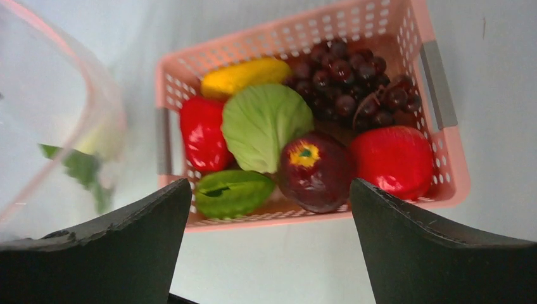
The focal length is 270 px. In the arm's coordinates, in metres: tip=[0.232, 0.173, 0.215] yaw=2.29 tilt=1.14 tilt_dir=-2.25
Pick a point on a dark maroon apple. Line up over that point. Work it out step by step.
Dark maroon apple: pixel (316, 172)
Spot straight below the gripper: (304, 193)
Gap right in the image: about 0.012 m
Gap up in the image: about 0.015 m
Image right, in the arm's axes = (cos(yaw), sin(yaw)) = (cos(2.29), sin(2.29)) = (-0.659, 0.752)
Image up, in the arm's axes = (-sin(yaw), cos(yaw)) = (-0.752, -0.659)
Move = gap right * image right + gap up * image up = 0.012 * (-0.659, 0.752) + 0.015 * (-0.752, -0.659) = (-0.019, -0.001) m
New position = tip + move = (0.232, 0.173) + (-0.019, -0.001) = (0.213, 0.172) m
Distance to move = sqrt((-0.019)^2 + (-0.001)^2) = 0.019 m
Lined up before moving (within 0.02 m)? 0.019 < 0.02, so yes
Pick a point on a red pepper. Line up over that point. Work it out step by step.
Red pepper: pixel (209, 156)
Spot straight below the gripper: (304, 193)
Gap right in the image: about -0.125 m
Gap up in the image: about 0.050 m
Image right, in the arm's axes = (cos(yaw), sin(yaw)) = (cos(2.29), sin(2.29)) = (-0.659, 0.752)
Image up, in the arm's axes = (-sin(yaw), cos(yaw)) = (-0.752, -0.659)
Move = gap right * image right + gap up * image up = -0.125 * (-0.659, 0.752) + 0.050 * (-0.752, -0.659) = (0.045, -0.127) m
New position = tip + move = (0.232, 0.173) + (0.045, -0.127) = (0.277, 0.046) m
Distance to move = sqrt(0.045^2 + (-0.127)^2) = 0.135 m
Lined up before moving (within 0.02 m)? 0.135 >= 0.02, so no
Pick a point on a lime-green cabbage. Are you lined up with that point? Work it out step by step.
Lime-green cabbage: pixel (267, 112)
Spot straight below the gripper: (304, 193)
Gap right in the image: about -0.038 m
Gap up in the image: about 0.080 m
Image right, in the arm's axes = (cos(yaw), sin(yaw)) = (cos(2.29), sin(2.29)) = (-0.659, 0.752)
Image up, in the arm's axes = (-sin(yaw), cos(yaw)) = (-0.752, -0.659)
Move = gap right * image right + gap up * image up = -0.038 * (-0.659, 0.752) + 0.080 * (-0.752, -0.659) = (-0.035, -0.081) m
New position = tip + move = (0.232, 0.173) + (-0.035, -0.081) = (0.197, 0.092) m
Distance to move = sqrt((-0.035)^2 + (-0.081)^2) = 0.088 m
Lined up (within 0.02 m)? 0.088 >= 0.02, so no
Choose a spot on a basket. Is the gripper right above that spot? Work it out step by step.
Basket: pixel (385, 25)
Spot straight below the gripper: (304, 193)
Gap right in the image: about 0.080 m
Gap up in the image: about 0.188 m
Image right, in the arm's axes = (cos(yaw), sin(yaw)) = (cos(2.29), sin(2.29)) = (-0.659, 0.752)
Image up, in the arm's axes = (-sin(yaw), cos(yaw)) = (-0.752, -0.659)
Move = gap right * image right + gap up * image up = 0.080 * (-0.659, 0.752) + 0.188 * (-0.752, -0.659) = (-0.194, -0.064) m
New position = tip + move = (0.232, 0.173) + (-0.194, -0.064) = (0.038, 0.109) m
Distance to move = sqrt((-0.194)^2 + (-0.064)^2) = 0.204 m
Lined up (within 0.02 m)? 0.204 >= 0.02, so no
